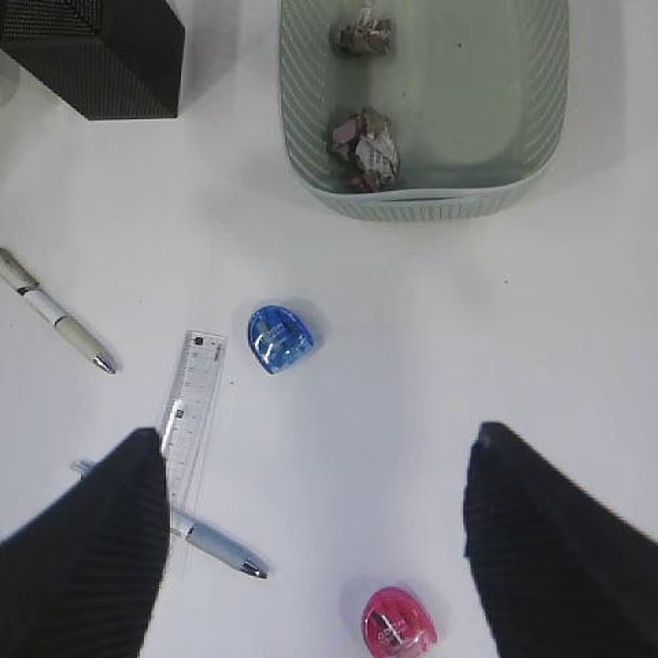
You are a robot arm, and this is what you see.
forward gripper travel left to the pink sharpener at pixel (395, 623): 0.175m
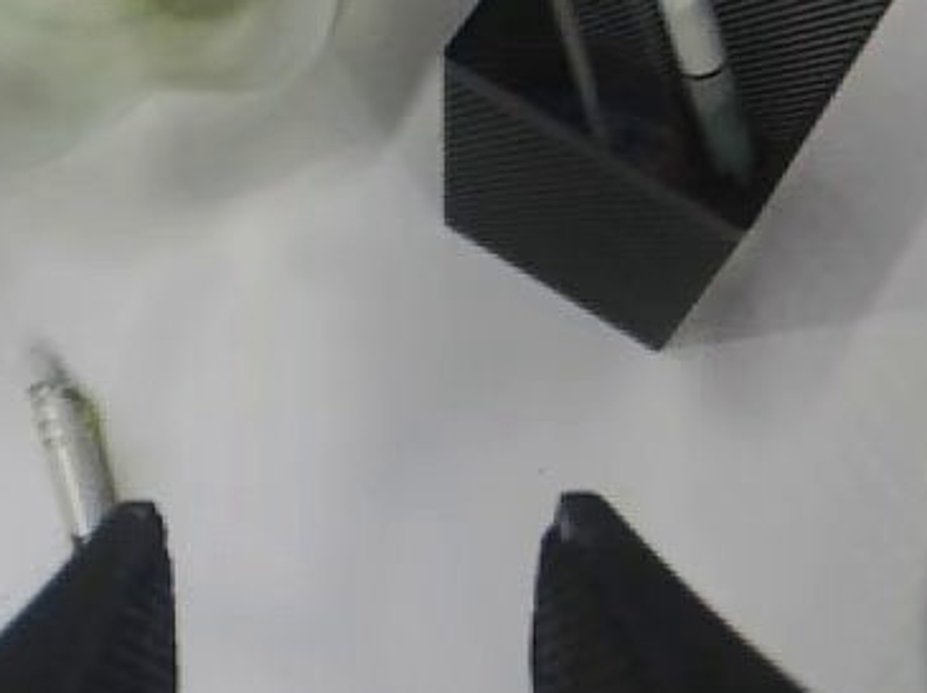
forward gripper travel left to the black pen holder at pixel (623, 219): 0.151m
